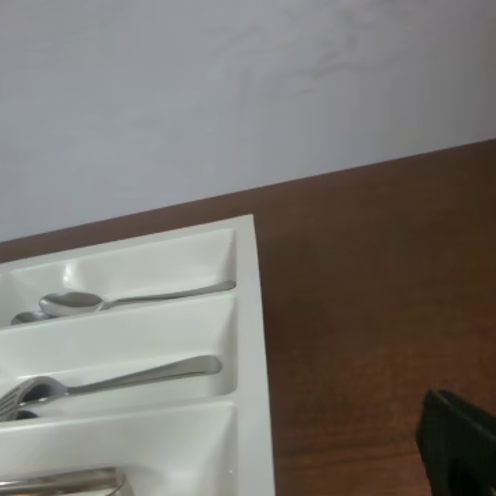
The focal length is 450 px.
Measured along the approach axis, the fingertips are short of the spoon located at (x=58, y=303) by 32 cm.
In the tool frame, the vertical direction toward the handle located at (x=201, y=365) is down.
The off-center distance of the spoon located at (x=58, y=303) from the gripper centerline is 15 cm to the left.
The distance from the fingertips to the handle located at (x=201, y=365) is 27 cm.
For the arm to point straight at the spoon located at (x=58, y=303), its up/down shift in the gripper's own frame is 17 cm down.
